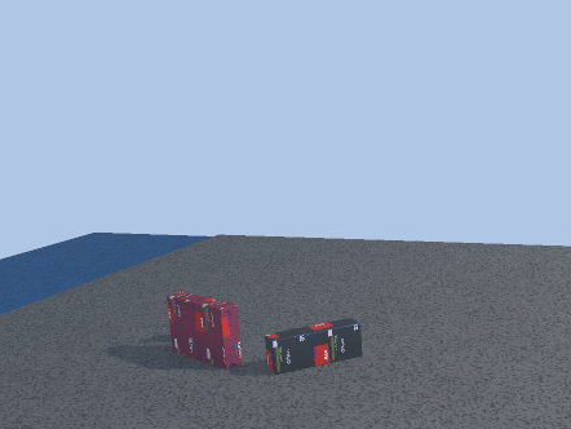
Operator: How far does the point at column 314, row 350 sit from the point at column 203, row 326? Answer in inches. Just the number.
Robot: 5.9
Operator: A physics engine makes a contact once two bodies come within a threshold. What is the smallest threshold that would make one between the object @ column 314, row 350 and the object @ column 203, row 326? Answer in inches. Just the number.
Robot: 1.6
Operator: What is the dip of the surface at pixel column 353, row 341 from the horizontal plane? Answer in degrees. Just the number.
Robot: 90
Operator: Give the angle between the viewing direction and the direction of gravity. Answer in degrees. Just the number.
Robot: 81
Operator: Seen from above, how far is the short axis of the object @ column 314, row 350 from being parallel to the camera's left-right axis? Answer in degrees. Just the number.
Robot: 68
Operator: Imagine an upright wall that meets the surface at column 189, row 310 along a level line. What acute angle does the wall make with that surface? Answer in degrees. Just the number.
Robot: 0
